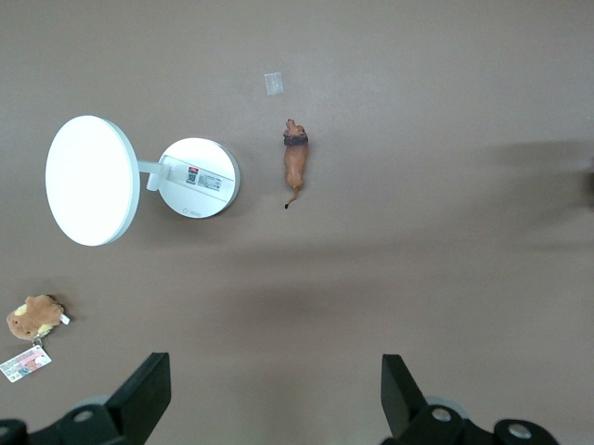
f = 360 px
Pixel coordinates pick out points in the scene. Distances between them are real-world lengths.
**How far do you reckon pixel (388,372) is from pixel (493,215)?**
Around 503 mm.

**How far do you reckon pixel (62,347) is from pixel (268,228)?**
Around 418 mm.

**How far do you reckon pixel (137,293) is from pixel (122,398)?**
Around 528 mm.

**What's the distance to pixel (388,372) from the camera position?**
Around 136 mm.

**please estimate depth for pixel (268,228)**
Around 570 mm.

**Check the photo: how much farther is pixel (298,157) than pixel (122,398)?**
Around 383 mm.

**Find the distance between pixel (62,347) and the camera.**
Around 616 mm.

